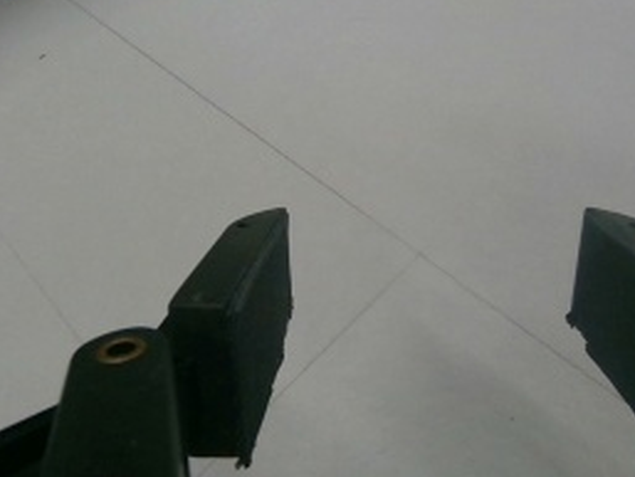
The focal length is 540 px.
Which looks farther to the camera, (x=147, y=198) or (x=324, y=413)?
(x=147, y=198)

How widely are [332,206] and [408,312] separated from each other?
4.9 centimetres

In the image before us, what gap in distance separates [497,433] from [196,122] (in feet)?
0.535

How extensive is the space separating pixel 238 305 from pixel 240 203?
4.97 inches

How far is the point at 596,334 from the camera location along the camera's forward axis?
0.291ft

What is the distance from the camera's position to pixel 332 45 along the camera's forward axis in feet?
0.765

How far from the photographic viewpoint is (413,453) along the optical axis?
140mm

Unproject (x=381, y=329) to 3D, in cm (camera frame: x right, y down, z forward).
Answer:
(2.0, 2.7, 16.0)

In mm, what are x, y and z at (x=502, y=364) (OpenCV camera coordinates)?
(52, 35, 146)

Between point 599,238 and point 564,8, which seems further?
point 564,8

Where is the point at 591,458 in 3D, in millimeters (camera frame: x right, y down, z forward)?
(69, 55, 129)

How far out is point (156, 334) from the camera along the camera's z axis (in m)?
0.073

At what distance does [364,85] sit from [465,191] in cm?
6.7

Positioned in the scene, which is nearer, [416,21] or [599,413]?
[599,413]

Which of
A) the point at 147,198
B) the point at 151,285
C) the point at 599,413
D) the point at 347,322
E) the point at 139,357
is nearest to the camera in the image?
the point at 139,357

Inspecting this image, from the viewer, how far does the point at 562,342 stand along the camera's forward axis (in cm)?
14.5

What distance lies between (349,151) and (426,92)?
0.041 meters

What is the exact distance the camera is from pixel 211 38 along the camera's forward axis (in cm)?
25.3

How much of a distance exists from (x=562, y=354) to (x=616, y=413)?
2.0 cm

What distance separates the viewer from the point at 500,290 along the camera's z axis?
0.157m

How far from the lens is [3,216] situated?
0.717 ft

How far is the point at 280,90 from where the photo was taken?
225mm

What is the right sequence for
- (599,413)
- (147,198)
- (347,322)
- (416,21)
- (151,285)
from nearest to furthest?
1. (599,413)
2. (347,322)
3. (151,285)
4. (147,198)
5. (416,21)
